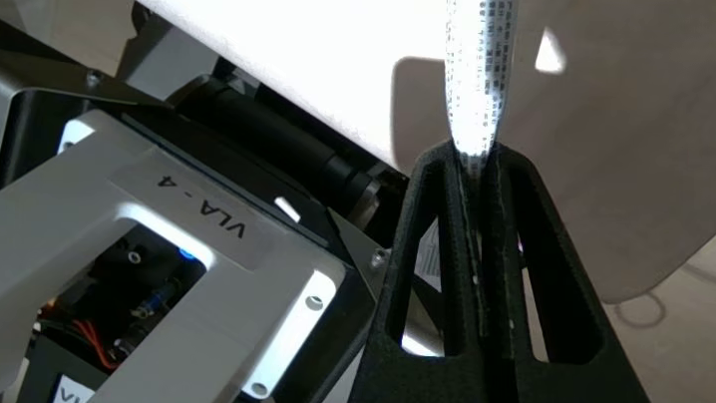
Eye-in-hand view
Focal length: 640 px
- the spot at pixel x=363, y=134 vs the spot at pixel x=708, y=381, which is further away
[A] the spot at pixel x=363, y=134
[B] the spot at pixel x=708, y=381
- B
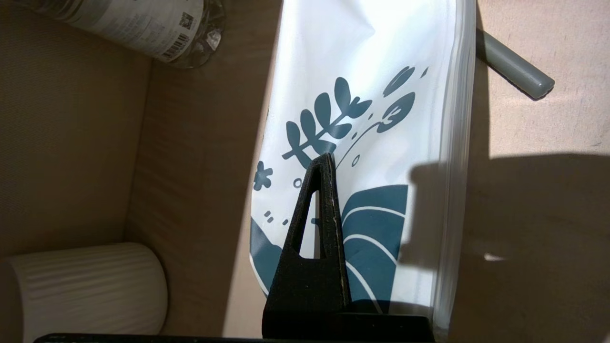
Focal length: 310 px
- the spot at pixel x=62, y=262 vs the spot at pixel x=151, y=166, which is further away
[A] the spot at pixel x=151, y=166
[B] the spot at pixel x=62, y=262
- A
